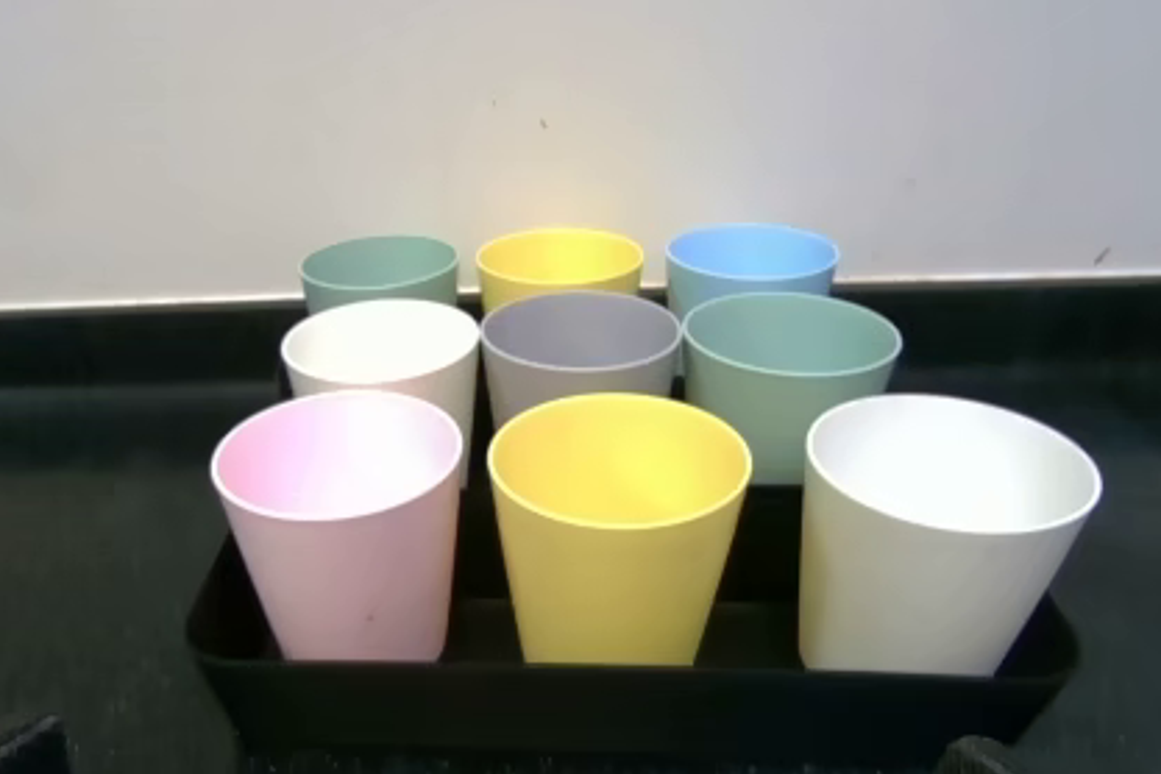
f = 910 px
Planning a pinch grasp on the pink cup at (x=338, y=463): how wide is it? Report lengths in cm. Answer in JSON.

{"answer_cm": 6.3}

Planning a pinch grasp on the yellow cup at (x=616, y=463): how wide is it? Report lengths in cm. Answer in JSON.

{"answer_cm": 6.2}

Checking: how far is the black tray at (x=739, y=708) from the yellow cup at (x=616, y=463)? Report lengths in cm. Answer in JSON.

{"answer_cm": 8.3}

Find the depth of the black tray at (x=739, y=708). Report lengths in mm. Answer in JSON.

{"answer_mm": 257}

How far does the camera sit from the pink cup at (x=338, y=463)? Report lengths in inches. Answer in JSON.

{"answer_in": 11.3}

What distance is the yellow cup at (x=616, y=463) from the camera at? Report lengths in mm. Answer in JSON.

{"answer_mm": 287}

